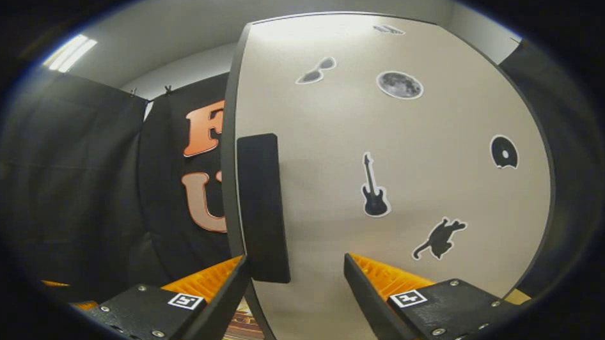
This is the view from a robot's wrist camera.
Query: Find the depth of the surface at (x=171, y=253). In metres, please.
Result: Approximately 0.716m.
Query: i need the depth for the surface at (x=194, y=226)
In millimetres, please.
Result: Approximately 833mm.
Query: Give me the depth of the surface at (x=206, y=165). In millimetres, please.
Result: Approximately 877mm.
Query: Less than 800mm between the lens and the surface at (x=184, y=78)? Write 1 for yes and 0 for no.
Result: 0
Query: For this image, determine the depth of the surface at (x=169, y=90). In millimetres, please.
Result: Approximately 1096mm.
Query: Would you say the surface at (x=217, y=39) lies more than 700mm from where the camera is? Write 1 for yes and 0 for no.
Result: 1
